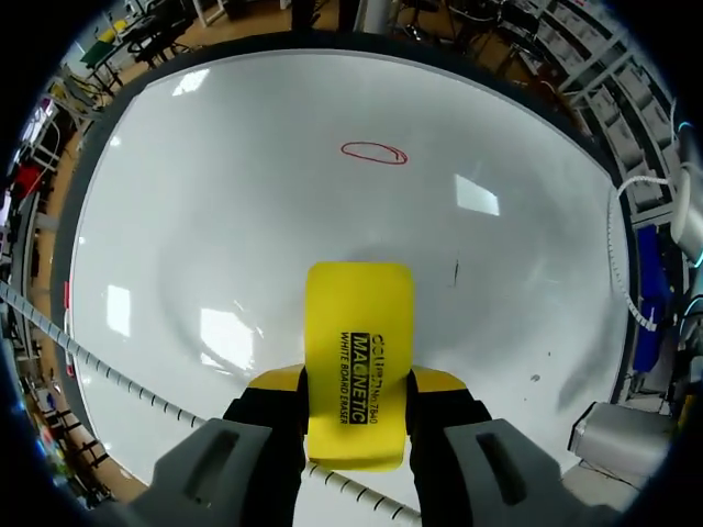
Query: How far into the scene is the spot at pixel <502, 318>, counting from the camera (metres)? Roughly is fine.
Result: 0.16 metres
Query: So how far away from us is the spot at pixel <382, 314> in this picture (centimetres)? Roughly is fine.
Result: 9 centimetres
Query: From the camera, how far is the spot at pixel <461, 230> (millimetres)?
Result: 162 millimetres
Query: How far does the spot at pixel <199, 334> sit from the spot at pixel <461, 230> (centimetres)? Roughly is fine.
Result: 21 centimetres
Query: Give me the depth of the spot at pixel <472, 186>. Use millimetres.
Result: 168 millimetres
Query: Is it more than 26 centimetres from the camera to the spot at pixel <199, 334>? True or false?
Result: false
